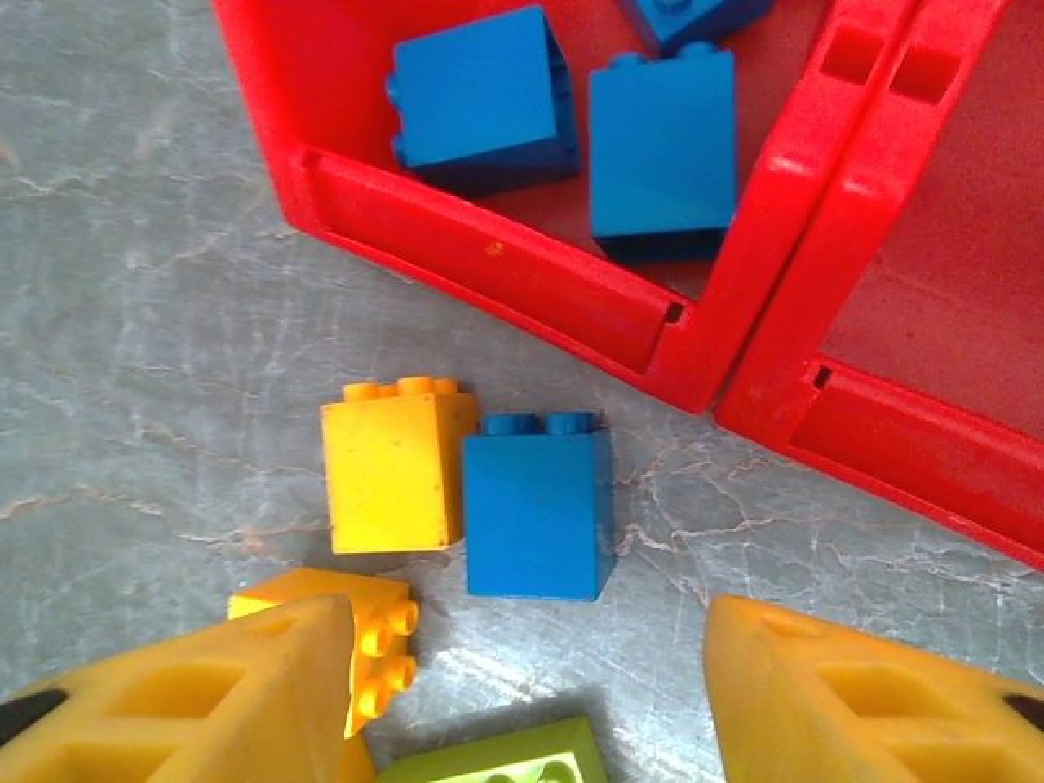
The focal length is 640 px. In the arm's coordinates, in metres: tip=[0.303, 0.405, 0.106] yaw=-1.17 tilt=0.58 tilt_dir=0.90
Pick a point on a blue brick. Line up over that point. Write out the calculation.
Blue brick: pixel (539, 511)
Spot straight below the gripper: (601, 551)
Gap right in the image ≈ -0.015 m
Gap up in the image ≈ 0.008 m
Image right, in the arm's axes = (cos(yaw), sin(yaw)) = (cos(-1.17), sin(-1.17)) = (0.390, -0.921)
Image up, in the arm's axes = (-sin(yaw), cos(yaw)) = (0.921, 0.390)
Move = gap right · image right + gap up · image up = -0.015 · (0.390, -0.921) + 0.008 · (0.921, 0.390) = (0.002, 0.017) m
Goal = tip + move = (0.303, 0.405) + (0.002, 0.017) = (0.305, 0.422) m
Distance to move = √(0.002² + 0.017²) = 0.017 m
Lined up to begin with (within 0.02 m)? 0.017 < 0.02, so yes
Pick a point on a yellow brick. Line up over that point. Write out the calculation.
Yellow brick: pixel (393, 470)
Spot straight below the gripper: (601, 551)
Gap right in the image ≈ -0.051 m
Gap up in the image ≈ 0.017 m
Image right, in the arm's axes = (cos(yaw), sin(yaw)) = (cos(-1.17), sin(-1.17)) = (0.390, -0.921)
Image up, in the arm's axes = (-sin(yaw), cos(yaw)) = (0.921, 0.390)
Move = gap right · image right + gap up · image up = -0.051 · (0.390, -0.921) + 0.017 · (0.921, 0.390) = (-0.004, 0.054) m
Goal = tip + move = (0.303, 0.405) + (-0.004, 0.054) = (0.299, 0.459) m
Distance to move = √((-0.004)² + 0.054²) = 0.054 m
Lined up to begin with (within 0.02 m)? 0.054 ≥ 0.02, so no
